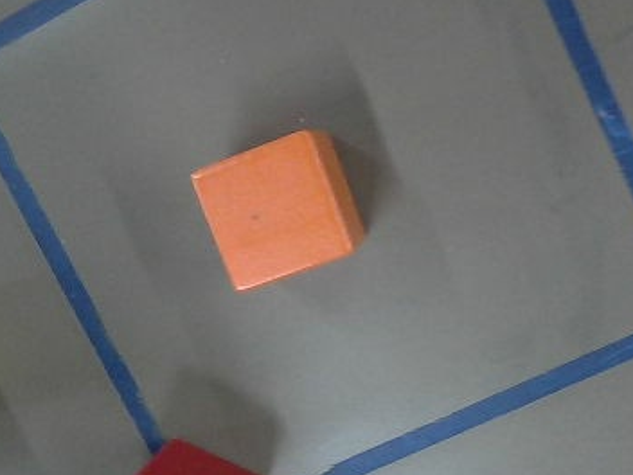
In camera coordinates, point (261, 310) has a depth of 0.372 m.
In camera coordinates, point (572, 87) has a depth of 0.342 m.
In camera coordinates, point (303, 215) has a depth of 0.315 m.
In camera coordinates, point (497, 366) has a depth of 0.358 m.
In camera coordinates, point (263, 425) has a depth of 0.378 m.
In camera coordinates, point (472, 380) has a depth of 0.360 m.
